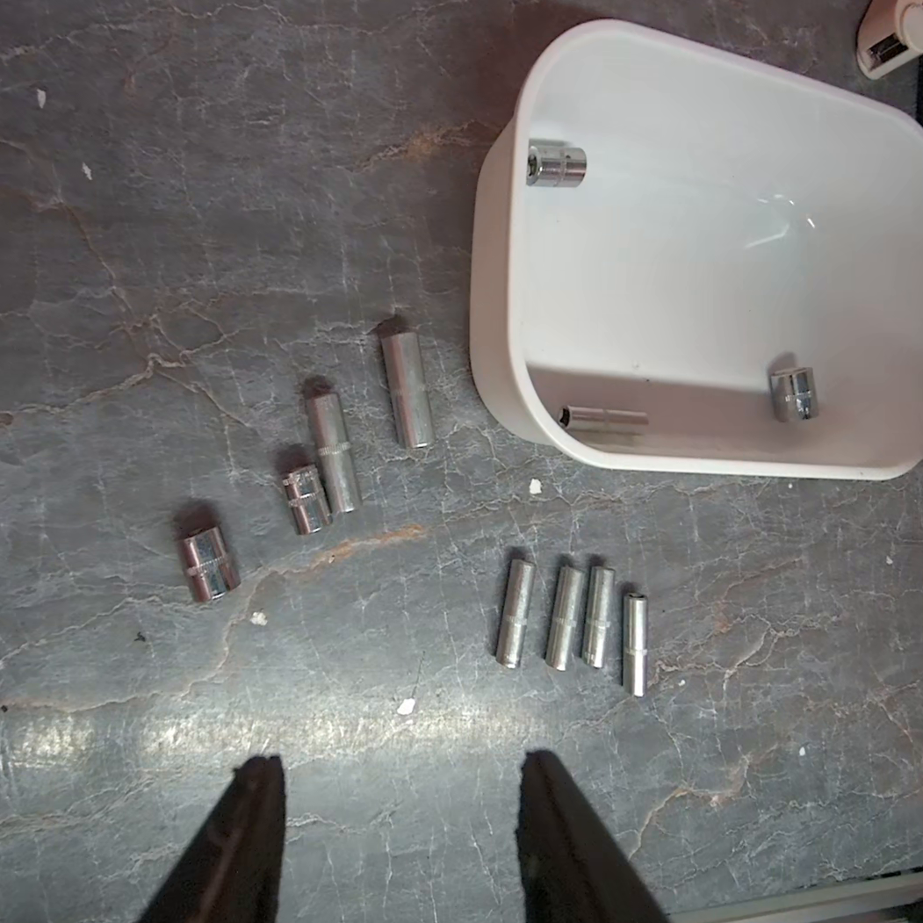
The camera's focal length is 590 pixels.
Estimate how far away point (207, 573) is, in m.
0.228
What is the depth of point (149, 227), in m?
0.239
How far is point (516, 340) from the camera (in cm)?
21.8
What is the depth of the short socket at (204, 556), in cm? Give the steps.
Real size ≈ 2.5 cm
Endpoints: (196, 532), (219, 596)
Apparent size = √((219 - 196)² + (596 - 532)²) = 68 px
Distance from the camera = focal length · real size / apparent size = 590 · 2.5 / 68 = 21.7 cm
